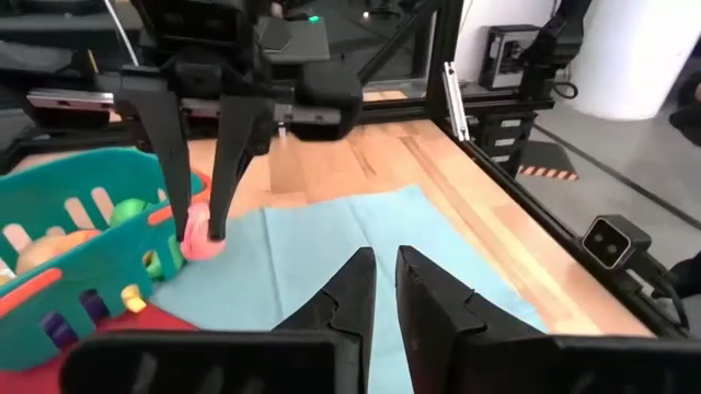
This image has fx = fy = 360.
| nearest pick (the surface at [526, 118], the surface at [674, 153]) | The surface at [526, 118] |
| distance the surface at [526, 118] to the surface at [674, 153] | 235.0 centimetres |
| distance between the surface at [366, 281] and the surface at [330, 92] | 16.4 centimetres |
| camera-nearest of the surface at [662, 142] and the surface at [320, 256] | The surface at [320, 256] |
